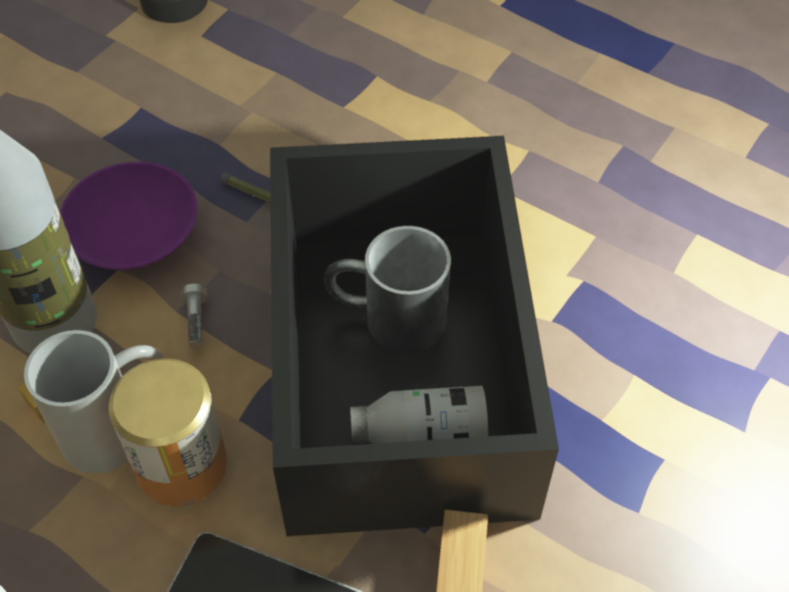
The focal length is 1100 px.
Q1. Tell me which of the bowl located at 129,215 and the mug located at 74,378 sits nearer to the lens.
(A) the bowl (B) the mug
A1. (B)

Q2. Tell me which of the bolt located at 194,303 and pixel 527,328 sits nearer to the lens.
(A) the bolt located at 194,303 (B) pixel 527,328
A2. (B)

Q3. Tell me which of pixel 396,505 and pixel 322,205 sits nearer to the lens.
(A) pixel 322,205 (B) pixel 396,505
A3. (B)

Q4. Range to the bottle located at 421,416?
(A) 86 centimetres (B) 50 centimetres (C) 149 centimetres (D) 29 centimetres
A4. (A)

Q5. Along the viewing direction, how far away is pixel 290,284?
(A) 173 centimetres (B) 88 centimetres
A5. (B)

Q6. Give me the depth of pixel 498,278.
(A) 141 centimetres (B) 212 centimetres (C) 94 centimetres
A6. (C)

